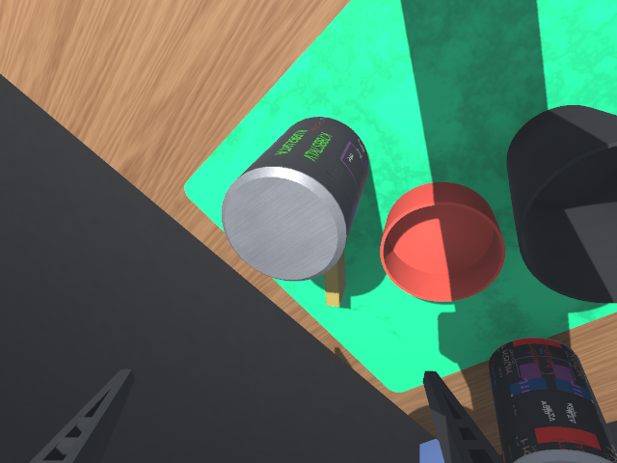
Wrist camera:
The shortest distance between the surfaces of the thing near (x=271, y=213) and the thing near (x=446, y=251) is 28 mm.
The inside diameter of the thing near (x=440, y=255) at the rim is 81 mm.
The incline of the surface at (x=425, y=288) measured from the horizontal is 89 degrees.
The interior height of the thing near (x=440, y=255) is 32 mm.
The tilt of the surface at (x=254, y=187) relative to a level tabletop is 0 degrees.
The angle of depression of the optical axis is 56 degrees.
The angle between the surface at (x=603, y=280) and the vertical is 6 degrees.
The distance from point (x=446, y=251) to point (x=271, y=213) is 170 mm.
